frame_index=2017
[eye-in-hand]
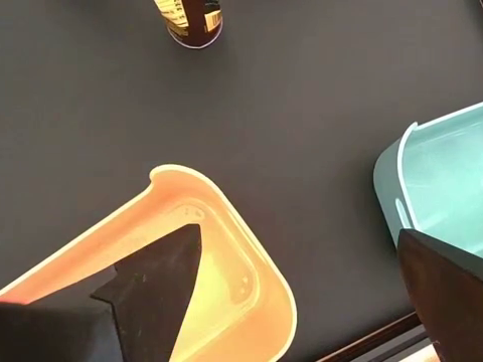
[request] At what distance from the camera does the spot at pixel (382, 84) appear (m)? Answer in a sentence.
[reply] The spot at pixel (382, 84) sits about 0.297 m away.
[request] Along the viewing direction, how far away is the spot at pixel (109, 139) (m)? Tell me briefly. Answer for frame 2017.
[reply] Close to 0.292 m.
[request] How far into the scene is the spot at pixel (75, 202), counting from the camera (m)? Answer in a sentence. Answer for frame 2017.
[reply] The camera is 0.287 m from the spot at pixel (75, 202).
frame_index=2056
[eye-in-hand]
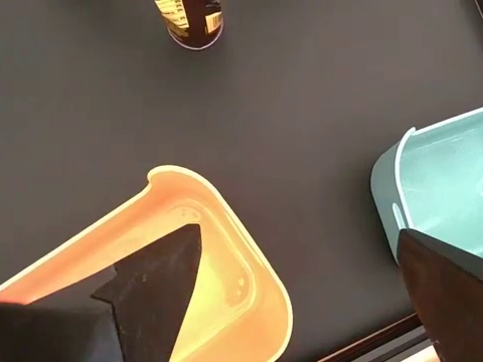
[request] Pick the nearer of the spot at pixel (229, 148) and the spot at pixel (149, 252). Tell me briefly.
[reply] Looks like the spot at pixel (149, 252).
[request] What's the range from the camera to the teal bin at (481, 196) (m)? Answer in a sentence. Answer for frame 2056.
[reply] Its depth is about 0.289 m.
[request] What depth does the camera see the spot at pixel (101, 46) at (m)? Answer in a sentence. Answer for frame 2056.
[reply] Its depth is about 0.297 m.
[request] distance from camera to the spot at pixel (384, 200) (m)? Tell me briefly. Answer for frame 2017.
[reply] Around 0.268 m.
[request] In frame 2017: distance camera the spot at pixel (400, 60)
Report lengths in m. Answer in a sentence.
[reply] I'd say 0.298 m.
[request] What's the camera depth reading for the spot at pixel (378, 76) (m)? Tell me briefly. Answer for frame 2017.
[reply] About 0.297 m.
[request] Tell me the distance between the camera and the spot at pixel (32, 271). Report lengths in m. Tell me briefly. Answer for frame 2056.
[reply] Roughly 0.234 m from the viewpoint.
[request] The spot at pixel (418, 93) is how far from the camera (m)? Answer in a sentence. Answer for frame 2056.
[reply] It's about 0.298 m away.
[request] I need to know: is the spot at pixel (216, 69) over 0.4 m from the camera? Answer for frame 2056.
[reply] No.
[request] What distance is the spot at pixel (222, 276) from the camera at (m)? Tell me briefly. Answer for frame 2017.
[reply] 0.280 m from the camera.
